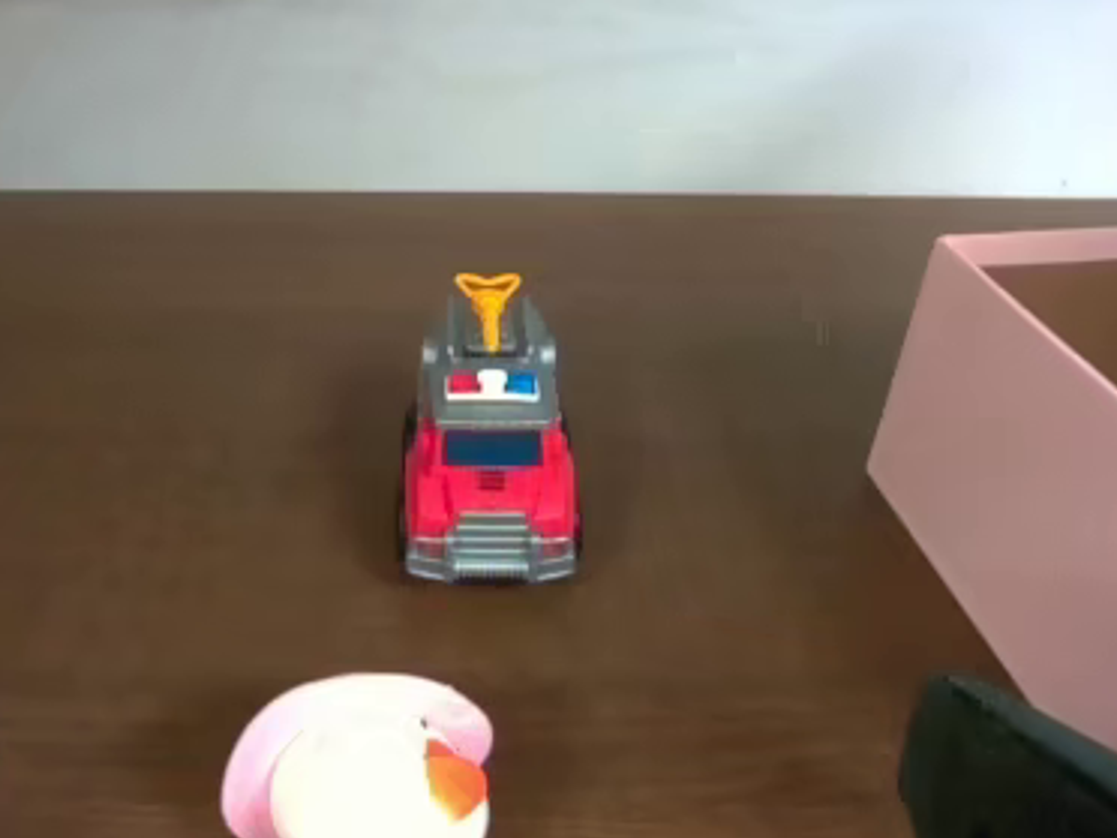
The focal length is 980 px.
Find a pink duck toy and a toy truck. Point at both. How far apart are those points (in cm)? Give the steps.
Pink duck toy: pixel (358, 782), depth: about 22.9 cm
Toy truck: pixel (490, 503), depth: about 32.4 cm
Gap in the image plane: about 6.5 cm
Depth gap = 32.4 - 22.9 = 9.5 cm
Total distance = sqrt(gap in the image plane^2 + depth gap^2) = sqrt(6.5^2 + 9.5^2) = 11.5 cm
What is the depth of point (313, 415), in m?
0.427
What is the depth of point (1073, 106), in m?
0.586
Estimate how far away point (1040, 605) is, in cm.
29.5
